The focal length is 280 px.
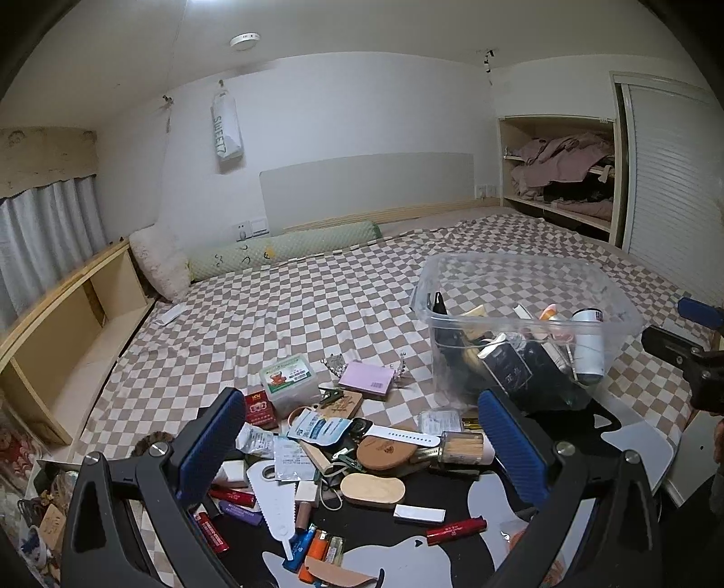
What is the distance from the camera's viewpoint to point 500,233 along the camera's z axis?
44.91 inches

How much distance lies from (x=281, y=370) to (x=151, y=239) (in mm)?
828

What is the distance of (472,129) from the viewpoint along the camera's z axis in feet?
4.075

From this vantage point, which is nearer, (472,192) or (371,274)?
(371,274)

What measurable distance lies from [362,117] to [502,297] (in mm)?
1083

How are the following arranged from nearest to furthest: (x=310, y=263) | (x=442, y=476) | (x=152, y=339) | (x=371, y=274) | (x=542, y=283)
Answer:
1. (x=442, y=476)
2. (x=542, y=283)
3. (x=152, y=339)
4. (x=371, y=274)
5. (x=310, y=263)

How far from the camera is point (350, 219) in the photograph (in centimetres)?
132.3

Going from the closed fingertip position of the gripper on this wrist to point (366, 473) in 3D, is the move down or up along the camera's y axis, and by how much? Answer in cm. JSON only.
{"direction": "down", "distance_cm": 20.0}

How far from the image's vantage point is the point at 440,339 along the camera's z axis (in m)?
0.384

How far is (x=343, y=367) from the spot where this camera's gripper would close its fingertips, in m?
0.432

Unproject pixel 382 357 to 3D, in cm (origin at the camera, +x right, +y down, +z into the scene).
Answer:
(5.1, 10.2, 59.9)

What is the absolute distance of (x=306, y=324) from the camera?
29.36 inches

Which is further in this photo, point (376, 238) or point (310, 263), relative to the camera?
point (376, 238)

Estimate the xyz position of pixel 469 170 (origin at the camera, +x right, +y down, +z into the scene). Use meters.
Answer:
(0.633, -0.805, 1.366)

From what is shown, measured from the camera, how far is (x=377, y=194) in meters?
1.308

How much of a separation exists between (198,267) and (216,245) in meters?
0.165

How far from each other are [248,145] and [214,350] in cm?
91.7

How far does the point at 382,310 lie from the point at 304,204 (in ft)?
2.497

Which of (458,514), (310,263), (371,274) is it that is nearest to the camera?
(458,514)

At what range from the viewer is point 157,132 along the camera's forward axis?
2.716 ft

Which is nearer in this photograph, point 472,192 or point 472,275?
point 472,275

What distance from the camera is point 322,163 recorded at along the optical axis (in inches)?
45.62

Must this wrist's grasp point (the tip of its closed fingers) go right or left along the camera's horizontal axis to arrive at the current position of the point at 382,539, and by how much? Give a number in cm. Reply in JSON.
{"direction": "right", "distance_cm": 3.1}

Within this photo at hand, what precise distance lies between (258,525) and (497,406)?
384 mm

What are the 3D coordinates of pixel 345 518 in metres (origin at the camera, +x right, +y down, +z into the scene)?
(-0.019, 0.287, 0.306)

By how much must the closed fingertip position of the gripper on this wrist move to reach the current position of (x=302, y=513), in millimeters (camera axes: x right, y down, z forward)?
(-76, 242, 170)

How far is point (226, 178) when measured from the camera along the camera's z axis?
1061 mm
